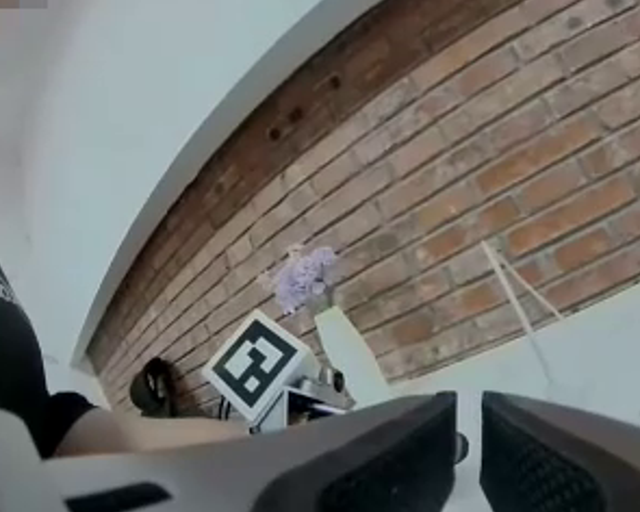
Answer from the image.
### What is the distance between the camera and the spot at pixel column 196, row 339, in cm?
About 117.3 centimeters.

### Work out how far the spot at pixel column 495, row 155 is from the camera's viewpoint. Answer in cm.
Roughly 48.1 centimeters from the viewpoint.

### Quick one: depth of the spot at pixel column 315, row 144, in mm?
About 718 millimeters from the camera.

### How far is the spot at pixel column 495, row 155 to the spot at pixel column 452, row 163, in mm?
It comes to 81 millimeters.

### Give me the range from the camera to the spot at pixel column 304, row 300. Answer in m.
Around 0.583 meters.

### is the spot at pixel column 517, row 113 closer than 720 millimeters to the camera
yes

